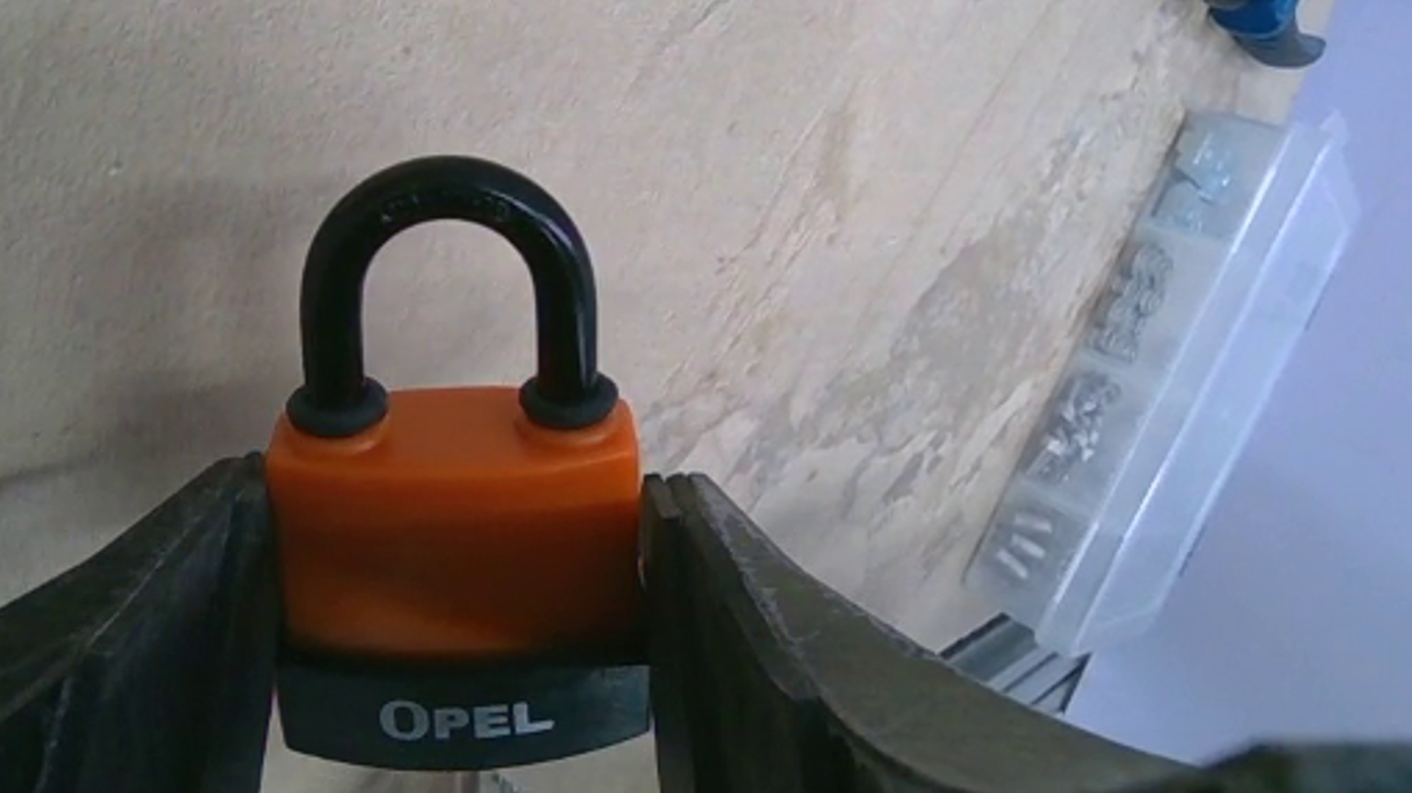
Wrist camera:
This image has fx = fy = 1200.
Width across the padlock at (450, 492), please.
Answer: approx. 4.1 cm
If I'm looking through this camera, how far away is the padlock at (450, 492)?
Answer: approx. 12.9 cm
